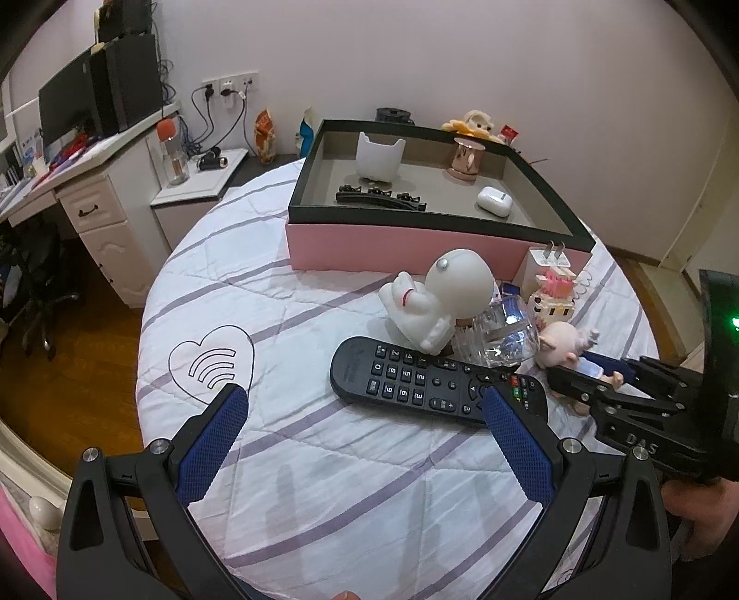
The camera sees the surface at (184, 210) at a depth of 0.819 metres.
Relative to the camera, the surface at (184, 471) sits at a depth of 0.058 metres.
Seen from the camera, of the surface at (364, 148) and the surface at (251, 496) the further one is the surface at (364, 148).
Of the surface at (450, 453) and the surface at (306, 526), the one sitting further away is the surface at (450, 453).
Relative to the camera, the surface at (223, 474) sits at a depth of 0.125 metres.
